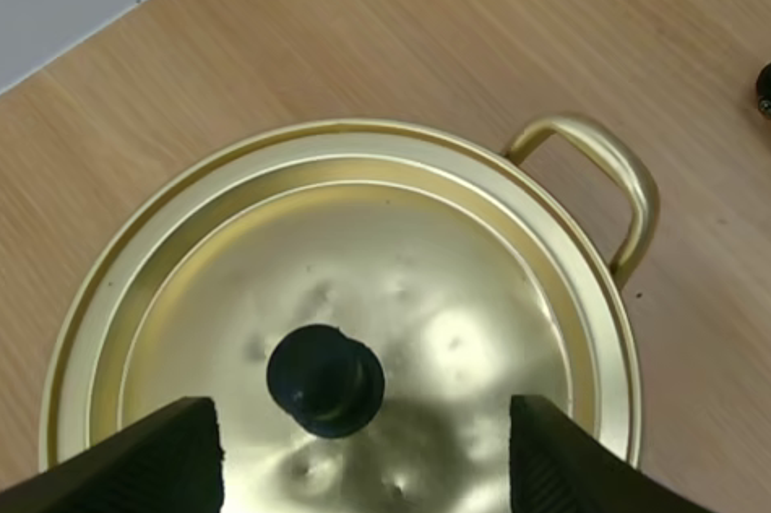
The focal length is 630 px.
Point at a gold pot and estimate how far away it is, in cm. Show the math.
Location: (393, 232)
Edge pixels: (47, 384), (638, 384)
Size in pixels = 638 − 47 = 591 px
Physical size ≈ 17.0 cm
Distance = focal length × physical size / size in pixels = 630 × 17.0 / 591 = 18.1 cm
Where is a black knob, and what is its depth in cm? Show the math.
Location: (325, 377)
Edge pixels: (293, 416), (359, 343)
Size in pixels = √((359 − 293)² + (416 − 343)²) = 98 px
Physical size ≈ 2.4 cm
Distance = focal length × physical size / size in pixels = 630 × 2.4 / 98 = 15.4 cm
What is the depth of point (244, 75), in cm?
30.1
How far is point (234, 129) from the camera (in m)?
0.292
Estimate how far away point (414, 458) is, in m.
0.171
